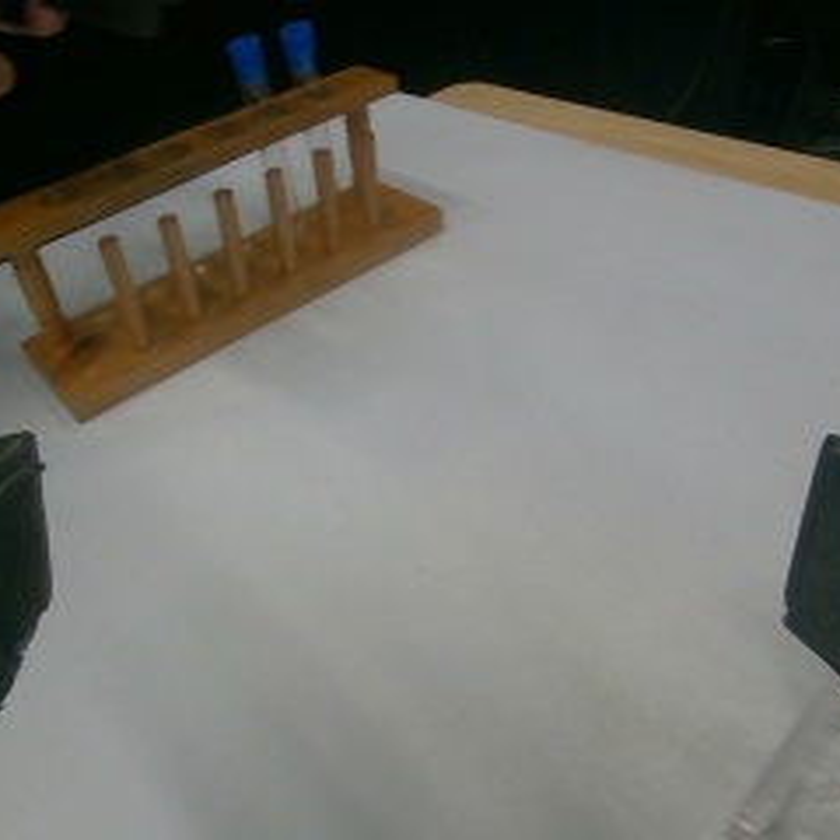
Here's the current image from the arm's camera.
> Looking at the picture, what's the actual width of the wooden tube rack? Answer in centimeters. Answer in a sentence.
For the wooden tube rack, the width is 10.2 centimetres.
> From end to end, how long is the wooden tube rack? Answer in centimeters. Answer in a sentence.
The length of the wooden tube rack is about 20.6 centimetres.
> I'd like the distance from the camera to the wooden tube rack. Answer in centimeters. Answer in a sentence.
From where the picture was taken, the wooden tube rack is about 37.8 centimetres away.
